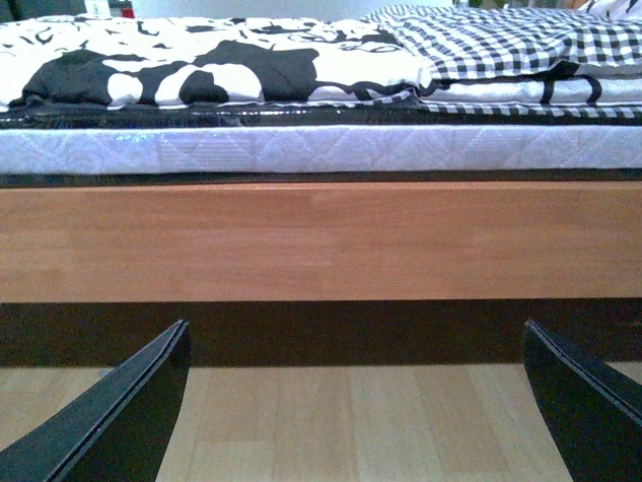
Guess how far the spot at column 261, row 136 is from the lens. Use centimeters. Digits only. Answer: 46.3
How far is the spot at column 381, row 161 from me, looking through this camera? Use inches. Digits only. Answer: 19.1
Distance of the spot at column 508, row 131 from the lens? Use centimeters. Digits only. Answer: 47.1
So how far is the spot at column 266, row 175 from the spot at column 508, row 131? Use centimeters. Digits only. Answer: 28.9
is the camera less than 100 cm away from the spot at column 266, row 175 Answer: Yes.
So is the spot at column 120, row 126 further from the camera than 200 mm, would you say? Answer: Yes.
